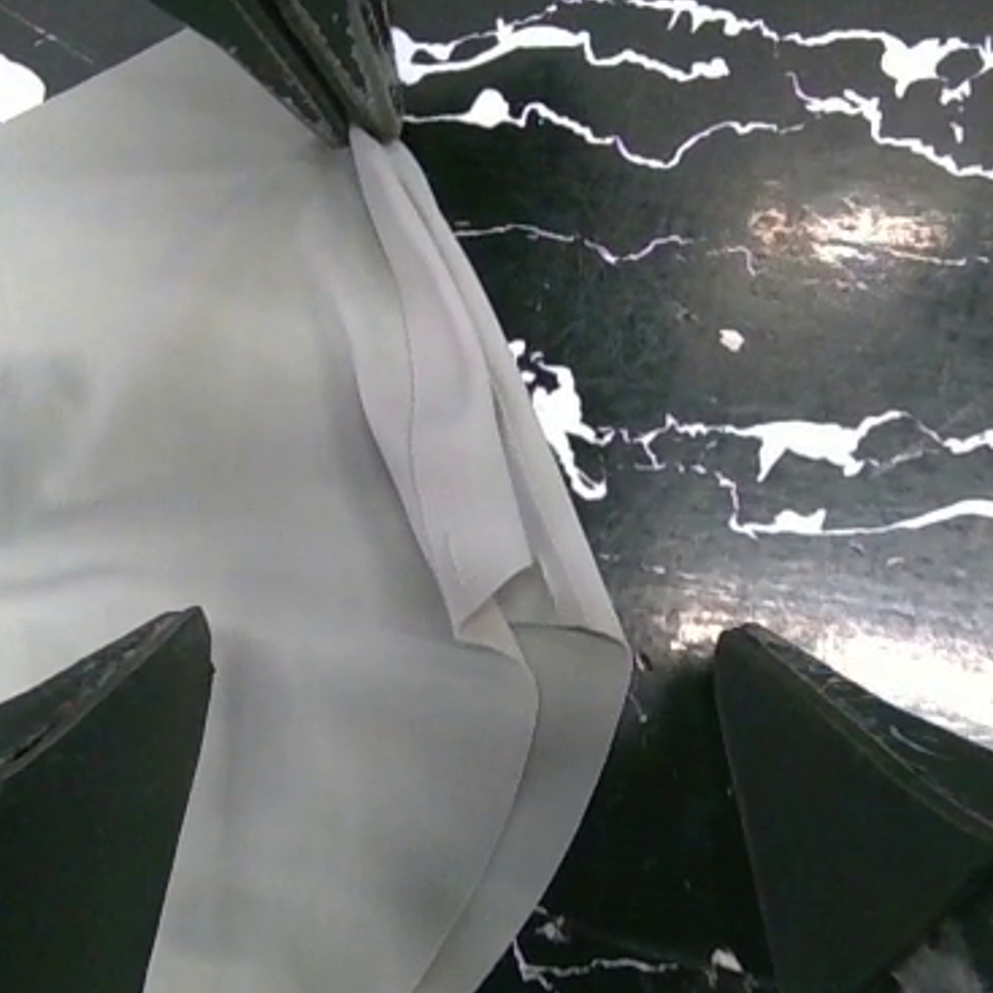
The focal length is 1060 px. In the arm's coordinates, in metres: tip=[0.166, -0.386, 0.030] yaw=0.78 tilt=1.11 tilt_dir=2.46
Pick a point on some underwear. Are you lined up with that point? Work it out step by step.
Underwear: pixel (68, 482)
Going straight down, the gripper lands at: (487, 667)
Error right in the image: about -0.076 m
Error up in the image: about 0.033 m
Image right, in the arm's axes = (cos(yaw), sin(yaw)) = (cos(0.78), sin(0.78)) = (0.711, 0.703)
Image up, in the arm's axes = (-sin(yaw), cos(yaw)) = (-0.703, 0.711)
Move = error right * image right + error up * image up = -0.076 * (0.711, 0.703) + 0.033 * (-0.703, 0.711) = (-0.077, -0.030) m
Goal = tip + move = (0.166, -0.386) + (-0.077, -0.030) = (0.089, -0.416) m
Length of the move = sqrt((-0.077)^2 + (-0.030)^2) = 0.083 m
Lined up (within 0.02 m)? 0.083 >= 0.02, so no
